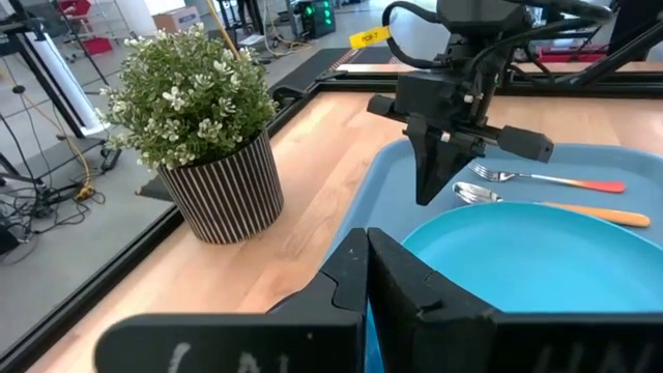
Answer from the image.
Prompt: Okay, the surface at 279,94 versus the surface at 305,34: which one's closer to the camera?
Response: the surface at 279,94

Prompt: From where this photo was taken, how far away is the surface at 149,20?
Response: roughly 469.1 cm

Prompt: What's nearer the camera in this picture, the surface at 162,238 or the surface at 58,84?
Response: the surface at 162,238

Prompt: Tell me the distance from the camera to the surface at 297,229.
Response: roughly 41.7 cm

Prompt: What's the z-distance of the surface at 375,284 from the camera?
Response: roughly 8.7 cm

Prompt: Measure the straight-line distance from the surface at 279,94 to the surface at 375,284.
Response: roughly 68.0 cm

